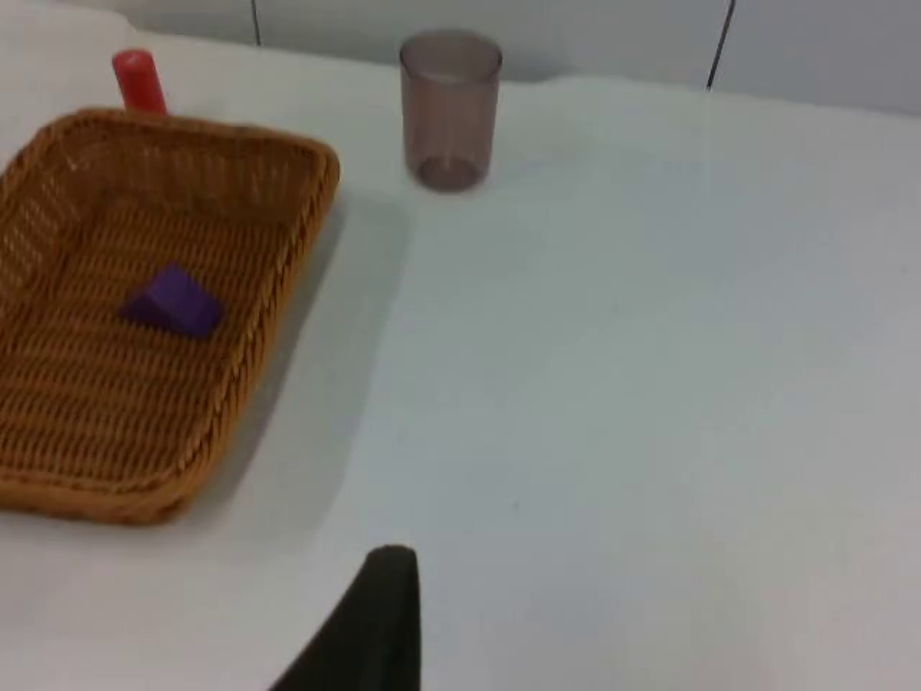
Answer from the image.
Width-wise, the cup comes in at 0.06 m.
Ranking the cup and the basket by depth, the farther comes out as the cup.
distance from the basket located at x=94, y=389 to the cup located at x=449, y=110 is roughly 0.28 m
In the real world, the longest dimension of the cup is about 0.11 m.
